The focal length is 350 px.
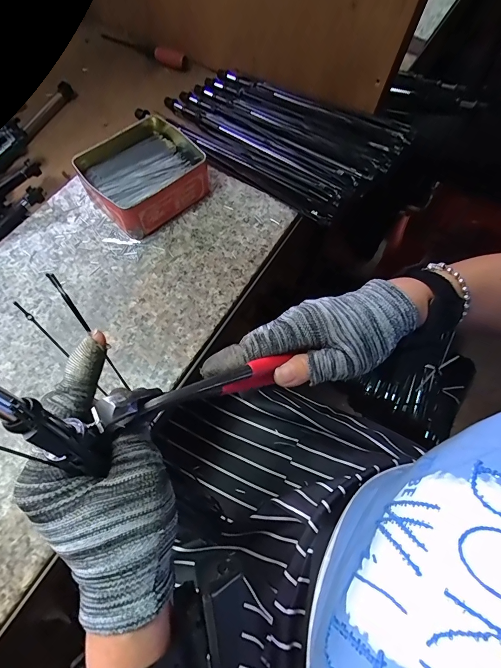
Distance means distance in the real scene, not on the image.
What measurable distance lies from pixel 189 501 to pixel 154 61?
675 mm

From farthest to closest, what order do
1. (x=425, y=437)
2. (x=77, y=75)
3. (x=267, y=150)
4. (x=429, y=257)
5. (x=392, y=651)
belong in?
(x=429, y=257), (x=425, y=437), (x=77, y=75), (x=267, y=150), (x=392, y=651)

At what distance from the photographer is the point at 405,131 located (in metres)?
0.45

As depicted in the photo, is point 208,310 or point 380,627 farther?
point 208,310

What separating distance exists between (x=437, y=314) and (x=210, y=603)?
0.25 metres

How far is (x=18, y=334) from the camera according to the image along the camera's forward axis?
0.34 meters

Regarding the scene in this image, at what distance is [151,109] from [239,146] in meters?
0.16

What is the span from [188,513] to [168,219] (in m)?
0.36

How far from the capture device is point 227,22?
1.623ft

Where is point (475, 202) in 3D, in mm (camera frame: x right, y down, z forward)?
(572, -333, 884)

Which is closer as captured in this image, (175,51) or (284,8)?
(284,8)

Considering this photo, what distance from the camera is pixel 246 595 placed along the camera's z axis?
36.4 cm

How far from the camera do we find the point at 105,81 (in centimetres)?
53.7

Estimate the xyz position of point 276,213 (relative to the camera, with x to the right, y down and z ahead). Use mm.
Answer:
(32, -146, 420)

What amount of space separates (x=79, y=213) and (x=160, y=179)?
0.342ft

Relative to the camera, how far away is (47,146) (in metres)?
0.48

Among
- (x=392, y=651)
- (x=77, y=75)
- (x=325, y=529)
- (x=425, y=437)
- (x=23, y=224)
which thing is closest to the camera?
(x=392, y=651)

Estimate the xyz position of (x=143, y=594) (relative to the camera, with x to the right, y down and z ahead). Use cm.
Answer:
(-5.2, 12.6, 16.8)

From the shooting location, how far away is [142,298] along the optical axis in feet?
1.20

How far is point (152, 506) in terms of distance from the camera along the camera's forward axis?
168 millimetres

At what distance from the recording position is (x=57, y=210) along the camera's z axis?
1.337 ft

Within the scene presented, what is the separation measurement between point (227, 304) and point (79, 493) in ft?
0.78

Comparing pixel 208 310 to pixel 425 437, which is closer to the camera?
pixel 208 310
